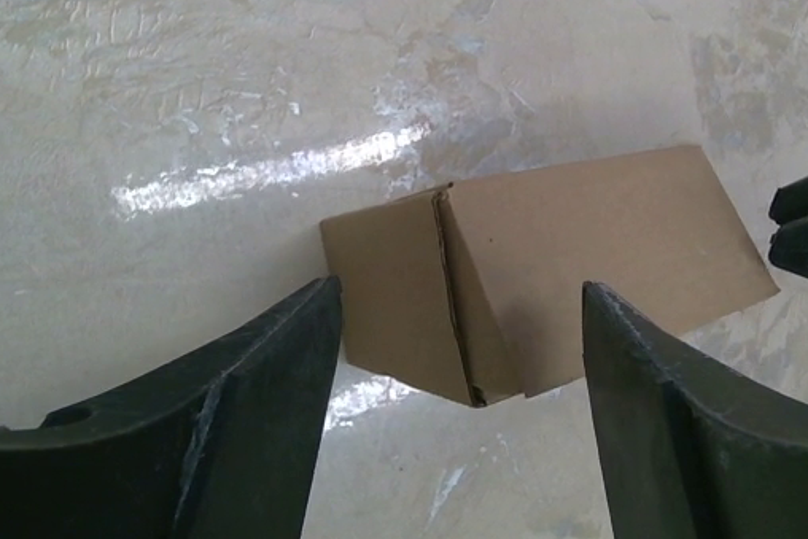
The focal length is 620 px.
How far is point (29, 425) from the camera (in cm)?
19.5
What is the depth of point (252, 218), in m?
0.238
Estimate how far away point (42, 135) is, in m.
0.206
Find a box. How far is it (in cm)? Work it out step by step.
Location: (463, 274)
Edge pixels: (530, 170), (573, 379)
Span in the image = √((573 - 530)² + (379 - 170)²) = 213 px
True span ≈ 6.0 cm
Depth = focal length × true span / span in the image = 620 × 6.0 / 213 = 17.5 cm
